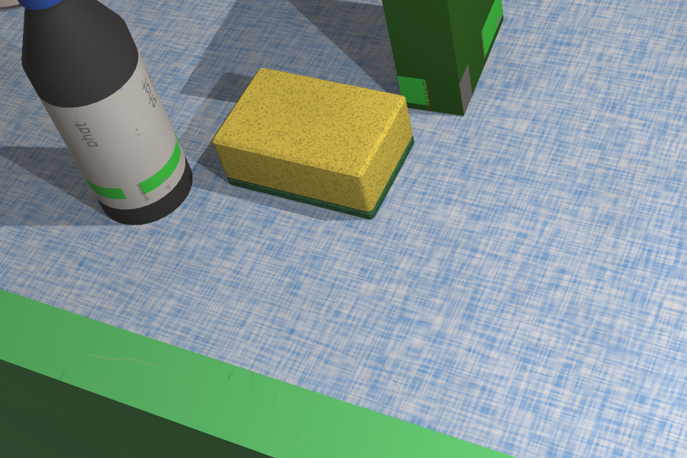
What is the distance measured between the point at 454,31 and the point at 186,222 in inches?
7.44

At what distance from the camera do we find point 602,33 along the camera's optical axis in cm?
67.3

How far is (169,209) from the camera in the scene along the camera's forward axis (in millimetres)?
646

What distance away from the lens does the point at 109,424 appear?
12.15 inches

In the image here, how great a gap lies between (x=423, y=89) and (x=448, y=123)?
1.00 inches

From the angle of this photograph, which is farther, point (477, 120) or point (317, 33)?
point (317, 33)

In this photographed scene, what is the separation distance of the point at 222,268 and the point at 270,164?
0.064 metres

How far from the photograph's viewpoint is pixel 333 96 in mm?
626

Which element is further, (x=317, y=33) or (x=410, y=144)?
(x=317, y=33)

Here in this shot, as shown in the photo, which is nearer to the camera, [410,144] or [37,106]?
[410,144]

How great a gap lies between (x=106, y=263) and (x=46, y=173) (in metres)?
0.092

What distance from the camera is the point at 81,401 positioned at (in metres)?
0.304

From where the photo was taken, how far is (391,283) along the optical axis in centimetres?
58.7

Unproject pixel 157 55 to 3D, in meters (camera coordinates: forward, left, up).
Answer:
(0.739, 0.125, 0.117)

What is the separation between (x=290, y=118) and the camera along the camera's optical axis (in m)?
0.622

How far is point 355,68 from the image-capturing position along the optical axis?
69.5cm

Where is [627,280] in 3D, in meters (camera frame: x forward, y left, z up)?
(0.561, -0.145, -0.026)
